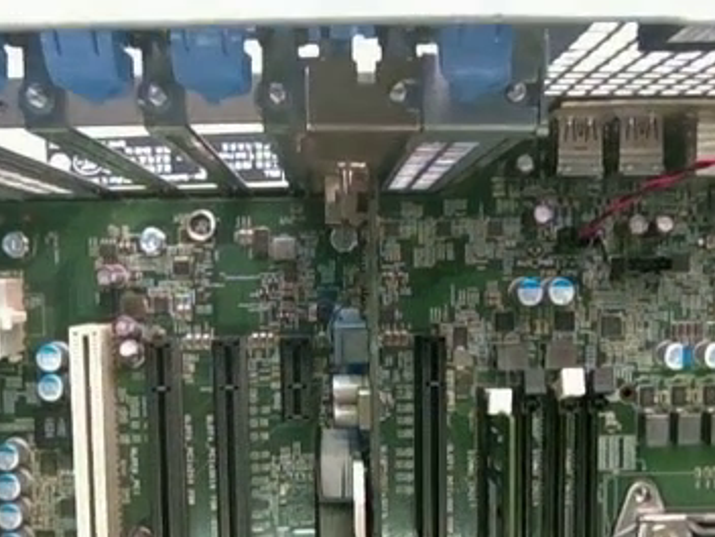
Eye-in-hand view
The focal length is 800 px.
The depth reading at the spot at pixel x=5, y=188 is 8.5 inches.
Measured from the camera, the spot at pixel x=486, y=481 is 9.7 inches away.
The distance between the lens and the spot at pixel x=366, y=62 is 5.4 inches.
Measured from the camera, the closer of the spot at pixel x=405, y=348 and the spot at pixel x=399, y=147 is the spot at pixel x=399, y=147.
